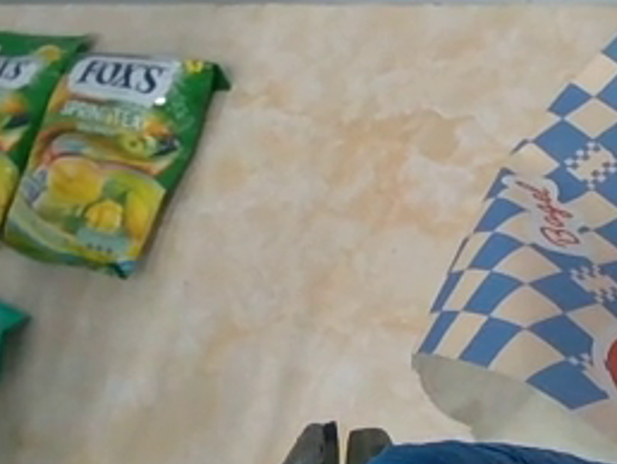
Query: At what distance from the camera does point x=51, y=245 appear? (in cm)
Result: 60.1
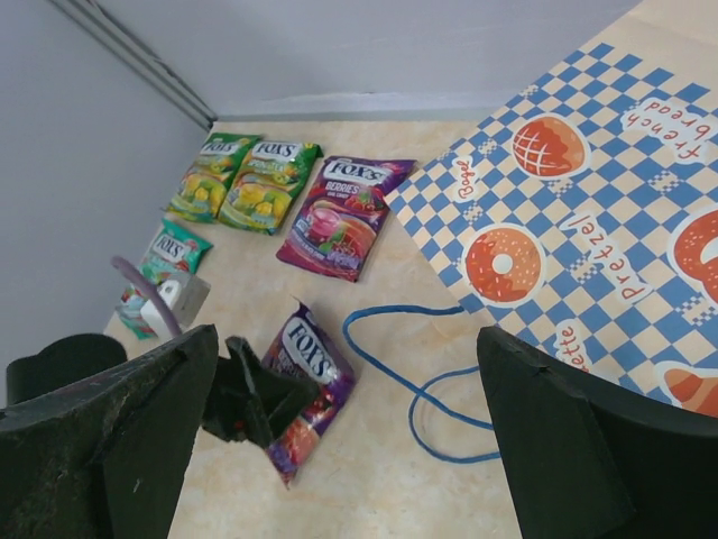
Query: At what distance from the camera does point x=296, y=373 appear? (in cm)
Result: 46.0
